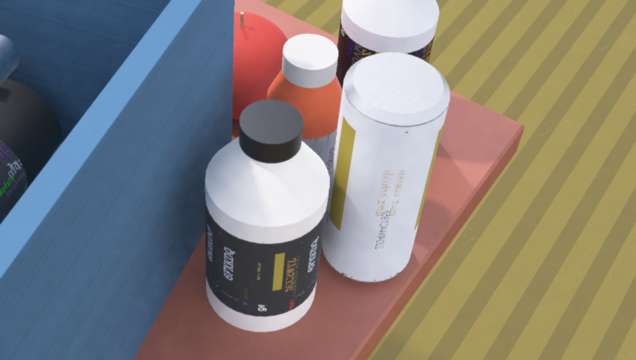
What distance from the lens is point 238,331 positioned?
514 millimetres

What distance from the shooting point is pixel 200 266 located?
541mm

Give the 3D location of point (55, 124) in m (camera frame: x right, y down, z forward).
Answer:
(-0.154, -0.032, 0.552)

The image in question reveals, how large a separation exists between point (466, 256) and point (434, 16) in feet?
2.65

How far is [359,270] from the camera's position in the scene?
1.742 ft

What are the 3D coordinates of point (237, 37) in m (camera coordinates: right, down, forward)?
(-0.050, -0.089, 0.582)

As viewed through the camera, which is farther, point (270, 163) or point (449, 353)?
point (449, 353)

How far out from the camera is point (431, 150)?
0.47 meters

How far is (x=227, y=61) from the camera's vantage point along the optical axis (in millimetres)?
501

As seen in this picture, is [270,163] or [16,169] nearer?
[270,163]

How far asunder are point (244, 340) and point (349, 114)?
141mm

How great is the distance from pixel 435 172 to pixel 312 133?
11.8 centimetres

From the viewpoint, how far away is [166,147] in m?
0.45

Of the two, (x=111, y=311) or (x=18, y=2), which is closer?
(x=111, y=311)

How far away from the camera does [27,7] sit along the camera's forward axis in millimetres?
517

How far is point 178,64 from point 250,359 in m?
0.17

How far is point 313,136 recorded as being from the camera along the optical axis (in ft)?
1.72
